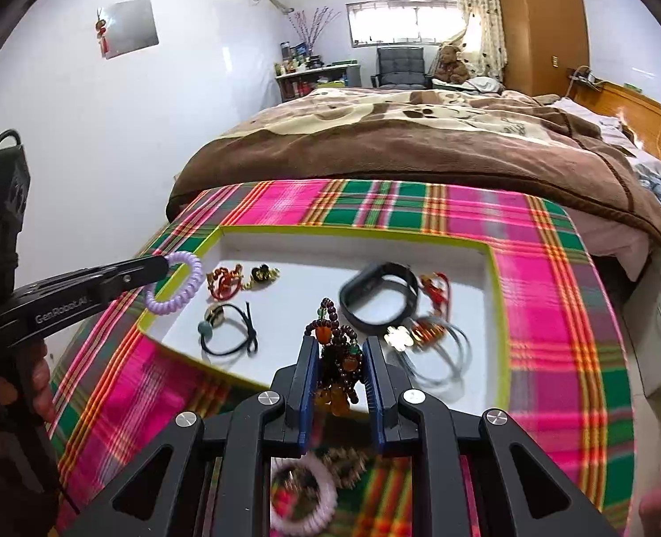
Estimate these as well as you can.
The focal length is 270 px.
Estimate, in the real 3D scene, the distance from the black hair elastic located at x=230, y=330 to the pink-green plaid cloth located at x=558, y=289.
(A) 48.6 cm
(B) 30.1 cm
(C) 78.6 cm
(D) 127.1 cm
B
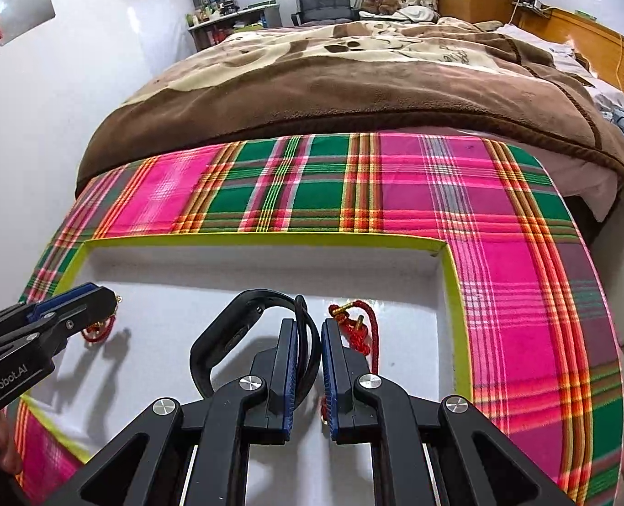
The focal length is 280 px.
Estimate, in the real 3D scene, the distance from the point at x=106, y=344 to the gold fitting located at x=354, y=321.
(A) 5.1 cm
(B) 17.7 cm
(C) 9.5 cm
B
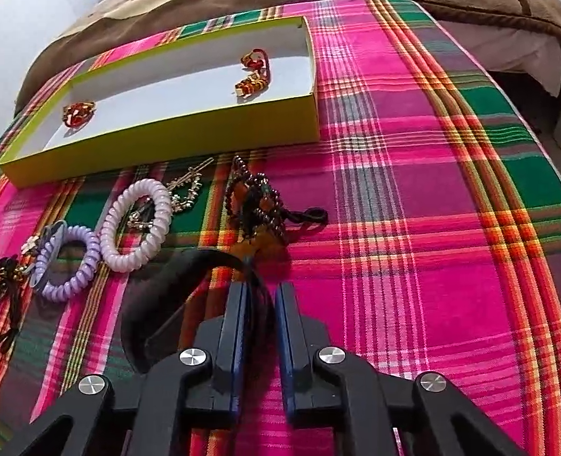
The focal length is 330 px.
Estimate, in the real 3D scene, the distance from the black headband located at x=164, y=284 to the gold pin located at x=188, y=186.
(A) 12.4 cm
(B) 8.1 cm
B
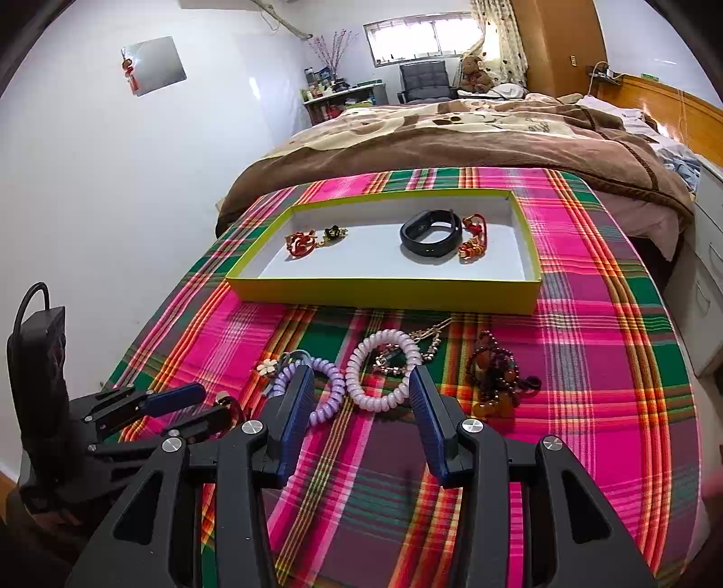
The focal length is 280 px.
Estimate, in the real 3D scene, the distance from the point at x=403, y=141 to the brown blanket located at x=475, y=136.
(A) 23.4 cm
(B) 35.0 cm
A
